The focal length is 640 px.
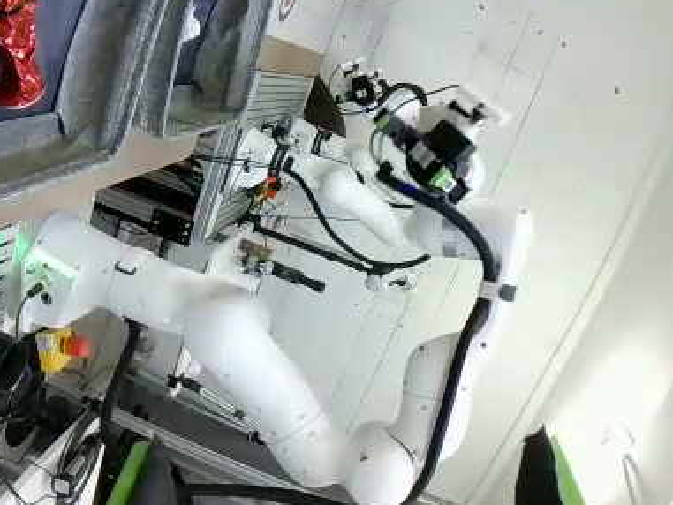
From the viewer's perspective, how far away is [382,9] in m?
3.455

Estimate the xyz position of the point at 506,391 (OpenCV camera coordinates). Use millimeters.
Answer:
(1086, 873, 3918)

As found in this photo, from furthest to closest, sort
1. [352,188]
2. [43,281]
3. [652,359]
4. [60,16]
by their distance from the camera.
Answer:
[652,359], [352,188], [43,281], [60,16]

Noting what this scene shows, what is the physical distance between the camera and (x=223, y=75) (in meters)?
0.957

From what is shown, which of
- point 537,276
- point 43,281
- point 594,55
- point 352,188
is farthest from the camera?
point 537,276

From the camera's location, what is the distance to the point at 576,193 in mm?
3545

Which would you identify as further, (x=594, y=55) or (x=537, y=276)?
(x=537, y=276)

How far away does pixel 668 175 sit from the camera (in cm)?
325.3

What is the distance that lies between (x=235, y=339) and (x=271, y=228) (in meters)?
1.844

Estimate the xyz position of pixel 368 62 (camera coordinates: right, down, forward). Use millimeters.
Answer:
(186, -1079, 3531)

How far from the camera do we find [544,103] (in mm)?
3467

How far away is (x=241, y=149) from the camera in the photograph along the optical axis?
205.2cm

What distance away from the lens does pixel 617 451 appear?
261.9 centimetres

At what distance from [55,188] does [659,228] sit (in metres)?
3.215

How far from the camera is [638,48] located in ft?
10.786

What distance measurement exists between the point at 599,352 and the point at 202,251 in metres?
2.257

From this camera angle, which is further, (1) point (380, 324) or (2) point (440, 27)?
(1) point (380, 324)

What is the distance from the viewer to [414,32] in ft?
11.379

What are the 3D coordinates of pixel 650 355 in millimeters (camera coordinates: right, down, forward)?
(1472, 465, 2718)

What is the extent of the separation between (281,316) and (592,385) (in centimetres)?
192.4

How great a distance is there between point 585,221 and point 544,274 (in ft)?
1.309

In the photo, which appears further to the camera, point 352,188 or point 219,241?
point 219,241

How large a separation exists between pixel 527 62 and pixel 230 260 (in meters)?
2.136
